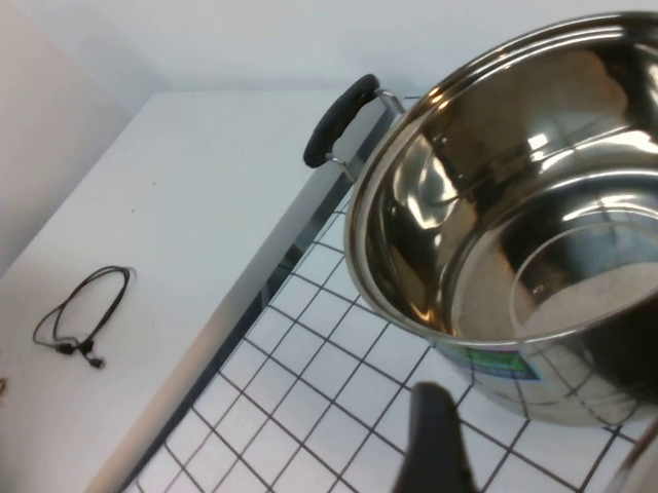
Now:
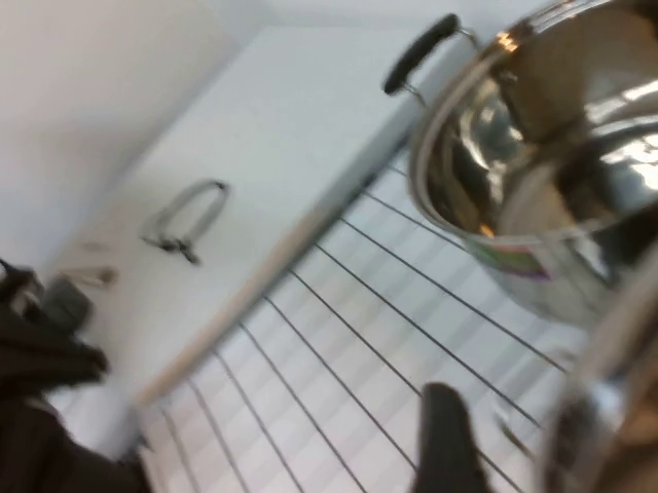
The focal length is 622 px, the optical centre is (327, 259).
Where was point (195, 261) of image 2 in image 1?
[100, 364]
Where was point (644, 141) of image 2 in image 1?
[595, 197]
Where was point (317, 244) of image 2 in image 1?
[244, 337]
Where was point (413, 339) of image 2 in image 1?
[370, 447]
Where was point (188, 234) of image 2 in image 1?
[90, 333]
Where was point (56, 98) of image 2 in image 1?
out of view
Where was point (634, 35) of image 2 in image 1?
[574, 82]
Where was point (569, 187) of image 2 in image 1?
[518, 251]
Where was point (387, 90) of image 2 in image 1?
[310, 162]
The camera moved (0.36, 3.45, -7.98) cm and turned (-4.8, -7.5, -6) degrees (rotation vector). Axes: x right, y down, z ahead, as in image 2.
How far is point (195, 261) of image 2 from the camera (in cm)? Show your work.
In image 1: (100, 364)
Lens distortion: small
Without the rotation = (100, 364) rotated by (4.8, 7.5, 6) degrees = (184, 289)
Disparity in y = 289 - 261 = 28 px
Pixels from centre = 289 - 259 = 30 px
Depth = (focal length * move down - pixels from centre * move ahead) / disparity = (622 * 3.45 - 30 * (-7.98)) / 28 = (2145.9 - (-239.4)) / 28 = 2385.3 / 28 = 85.2 cm
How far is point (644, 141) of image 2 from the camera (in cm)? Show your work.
In image 1: (595, 197)
Lens distortion: small
Without the rotation = (595, 197) rotated by (4.8, 7.5, 6) degrees = (710, 173)
Disparity in x = 710 - 644 = 66 px
Pixels from centre = 710 - 327 = 383 px
Depth = (focal length * move right - pixels from centre * move ahead) / disparity = (622 * 0.36 - 383 * (-7.98)) / 66 = (223.92 - (-3056.34)) / 66 = 3280.26 / 66 = 49.7 cm
